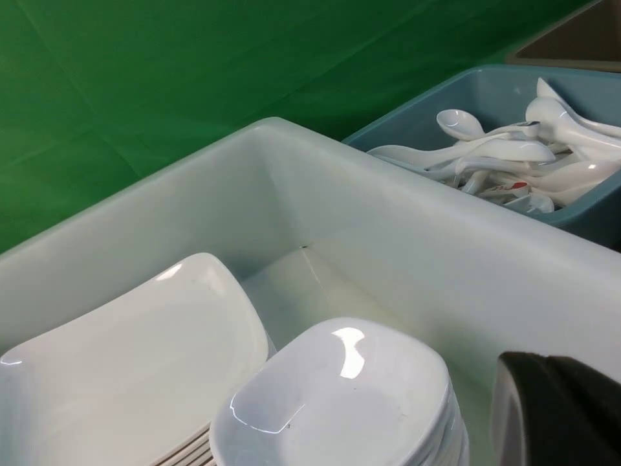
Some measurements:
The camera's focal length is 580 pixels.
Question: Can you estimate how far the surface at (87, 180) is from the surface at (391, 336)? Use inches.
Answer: Roughly 15.1 in.

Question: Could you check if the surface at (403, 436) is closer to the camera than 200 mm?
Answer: no

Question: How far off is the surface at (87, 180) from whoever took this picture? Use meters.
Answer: Close to 0.591 m.

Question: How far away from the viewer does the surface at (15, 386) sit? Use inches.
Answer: Around 20.8 in.

